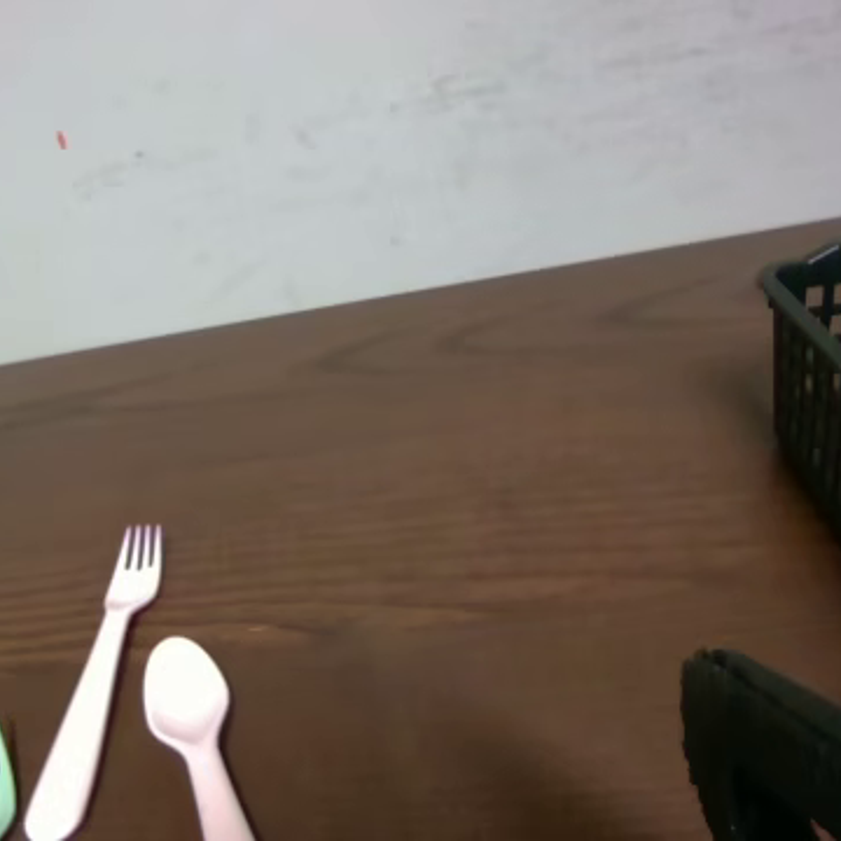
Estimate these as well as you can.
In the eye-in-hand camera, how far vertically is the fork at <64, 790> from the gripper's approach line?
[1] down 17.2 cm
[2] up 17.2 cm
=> 1
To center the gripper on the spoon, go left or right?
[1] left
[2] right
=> 1
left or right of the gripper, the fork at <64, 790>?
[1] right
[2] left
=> 2
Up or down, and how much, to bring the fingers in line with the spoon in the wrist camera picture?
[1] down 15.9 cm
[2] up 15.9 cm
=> 1
